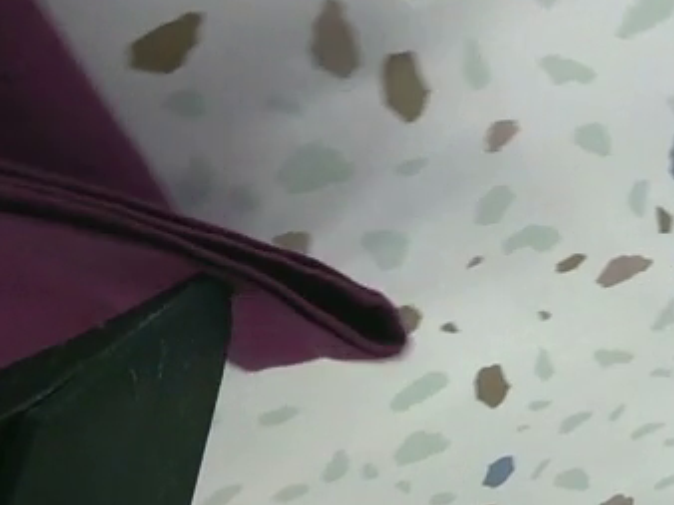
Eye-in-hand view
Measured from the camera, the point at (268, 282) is 19 cm away.
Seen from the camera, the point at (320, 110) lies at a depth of 21 cm.
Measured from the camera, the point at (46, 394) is 10 cm away.
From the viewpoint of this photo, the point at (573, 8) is 21 cm away.
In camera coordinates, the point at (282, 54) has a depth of 20 cm.
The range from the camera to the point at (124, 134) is 20 cm.
